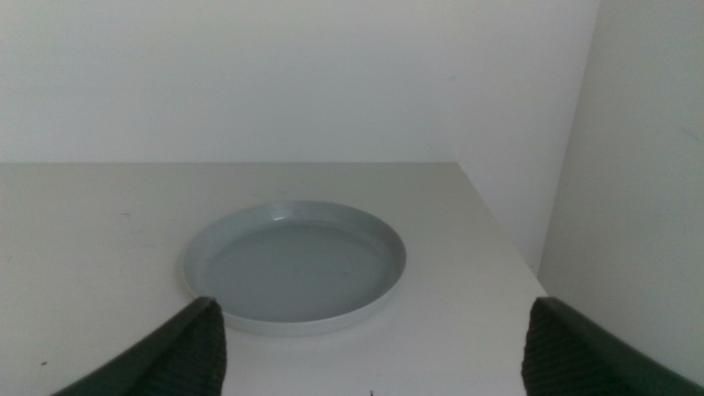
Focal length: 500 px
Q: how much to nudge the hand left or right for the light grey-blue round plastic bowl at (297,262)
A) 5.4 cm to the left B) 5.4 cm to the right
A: A) 5.4 cm to the left
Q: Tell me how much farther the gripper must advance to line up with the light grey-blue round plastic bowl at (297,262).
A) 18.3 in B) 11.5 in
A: B) 11.5 in
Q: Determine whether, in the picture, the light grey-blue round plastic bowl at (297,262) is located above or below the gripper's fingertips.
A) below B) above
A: B) above
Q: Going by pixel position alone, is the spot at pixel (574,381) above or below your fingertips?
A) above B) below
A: B) below
